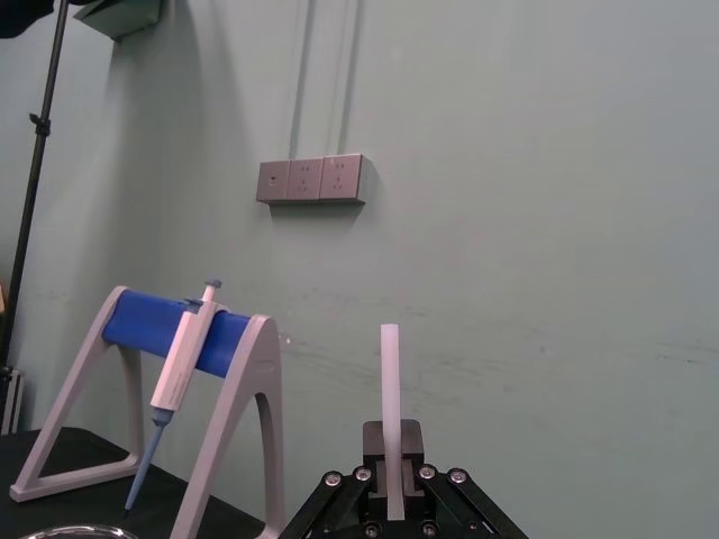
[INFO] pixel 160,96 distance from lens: 1.276 m
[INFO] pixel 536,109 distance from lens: 0.710 m
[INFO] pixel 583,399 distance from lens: 0.630 m
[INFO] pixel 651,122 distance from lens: 0.623 m
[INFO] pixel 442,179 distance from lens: 0.783 m
